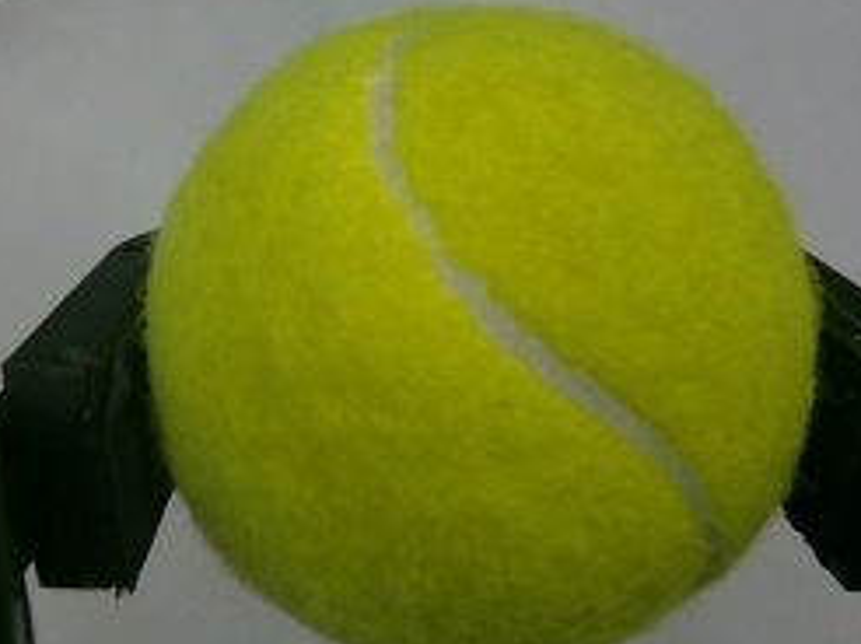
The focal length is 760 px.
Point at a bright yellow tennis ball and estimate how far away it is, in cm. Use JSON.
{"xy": [484, 295], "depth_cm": 5.3}
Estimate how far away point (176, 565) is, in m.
0.197
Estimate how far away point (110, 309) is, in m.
0.076
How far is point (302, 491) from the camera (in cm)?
5.6
